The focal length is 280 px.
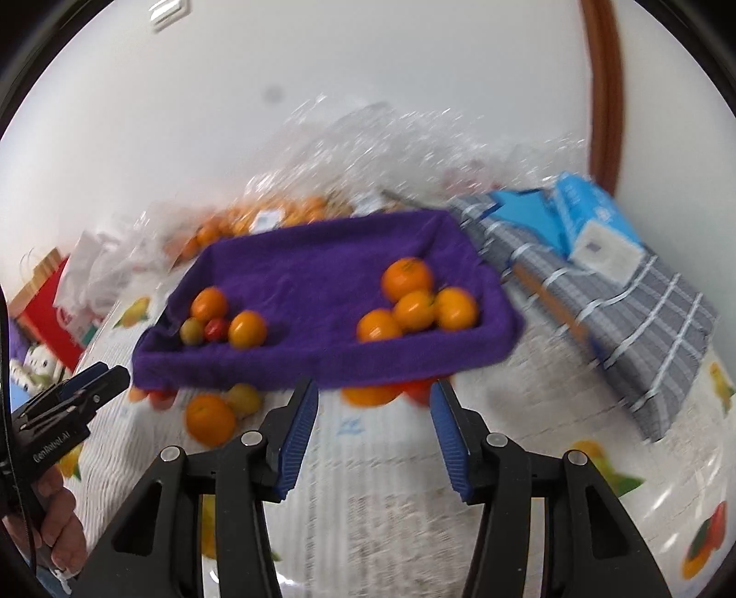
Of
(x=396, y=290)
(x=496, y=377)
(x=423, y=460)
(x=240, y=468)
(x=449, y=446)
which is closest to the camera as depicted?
(x=240, y=468)

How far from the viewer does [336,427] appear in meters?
0.184

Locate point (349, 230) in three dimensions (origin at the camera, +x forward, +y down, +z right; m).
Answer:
(0.336, -0.101, -0.030)

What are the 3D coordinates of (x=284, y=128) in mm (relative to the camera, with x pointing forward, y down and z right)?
(387, -311, -151)

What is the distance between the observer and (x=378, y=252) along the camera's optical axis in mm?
319

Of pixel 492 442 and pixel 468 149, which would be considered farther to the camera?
pixel 468 149

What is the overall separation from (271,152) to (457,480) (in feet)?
1.676

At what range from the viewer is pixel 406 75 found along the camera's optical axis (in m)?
0.339

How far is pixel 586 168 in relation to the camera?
16.27 inches

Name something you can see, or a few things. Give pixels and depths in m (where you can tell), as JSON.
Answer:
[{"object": "purple cloth-lined tray", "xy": [322, 364], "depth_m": 0.191}, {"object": "yellow-green fruit", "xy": [244, 398], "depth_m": 0.186}, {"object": "small red fruit", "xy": [216, 329], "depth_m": 0.239}, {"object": "green fruit", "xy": [192, 331], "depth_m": 0.235}, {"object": "grey checked cloth", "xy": [644, 322]}, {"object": "tablecloth", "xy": [391, 506], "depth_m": 0.139}]

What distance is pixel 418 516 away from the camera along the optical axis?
0.435 feet

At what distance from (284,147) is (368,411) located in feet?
1.425

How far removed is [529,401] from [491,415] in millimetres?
32

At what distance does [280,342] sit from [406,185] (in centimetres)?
28.2

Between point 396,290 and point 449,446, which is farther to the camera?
point 396,290

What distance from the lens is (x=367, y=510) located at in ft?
0.456

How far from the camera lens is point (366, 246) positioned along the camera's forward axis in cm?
33.2

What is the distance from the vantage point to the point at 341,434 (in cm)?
17.9
